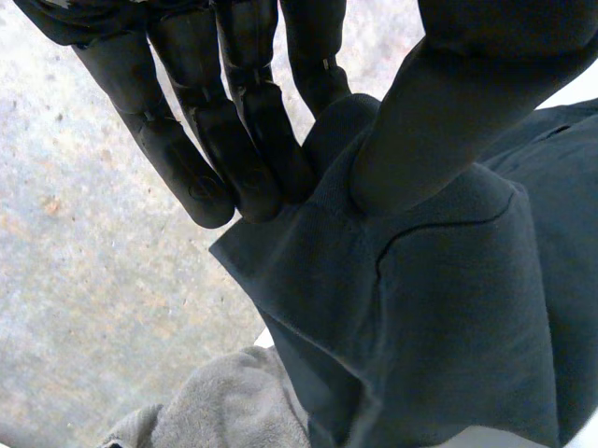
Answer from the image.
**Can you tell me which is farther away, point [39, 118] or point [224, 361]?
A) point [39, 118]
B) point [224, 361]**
A

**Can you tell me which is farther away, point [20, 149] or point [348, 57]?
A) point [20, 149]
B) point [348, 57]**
B

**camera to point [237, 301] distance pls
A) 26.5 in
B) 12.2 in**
A

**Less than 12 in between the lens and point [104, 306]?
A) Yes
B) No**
B

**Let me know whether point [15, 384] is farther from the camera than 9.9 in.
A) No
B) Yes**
B

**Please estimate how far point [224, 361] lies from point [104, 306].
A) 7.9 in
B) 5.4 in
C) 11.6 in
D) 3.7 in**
C

